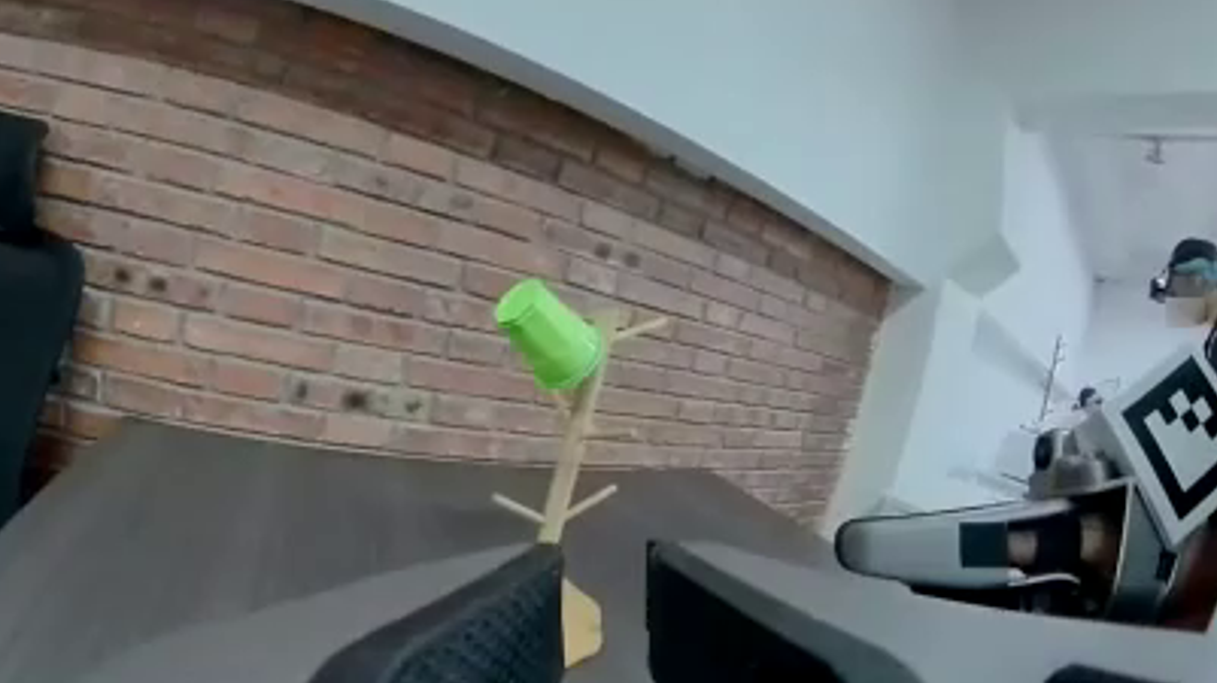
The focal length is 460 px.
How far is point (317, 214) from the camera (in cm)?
65.0
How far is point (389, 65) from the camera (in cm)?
66.7
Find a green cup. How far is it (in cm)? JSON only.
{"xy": [556, 341], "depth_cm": 37.4}
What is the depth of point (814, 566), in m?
0.708
